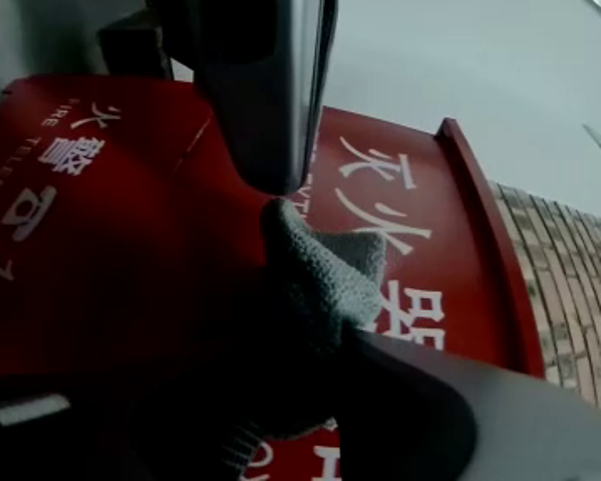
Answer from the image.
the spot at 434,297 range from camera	134 mm
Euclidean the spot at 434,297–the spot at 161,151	207 mm
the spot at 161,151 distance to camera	165 mm
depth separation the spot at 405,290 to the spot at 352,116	82 mm
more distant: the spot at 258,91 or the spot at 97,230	the spot at 97,230
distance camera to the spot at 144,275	122 mm
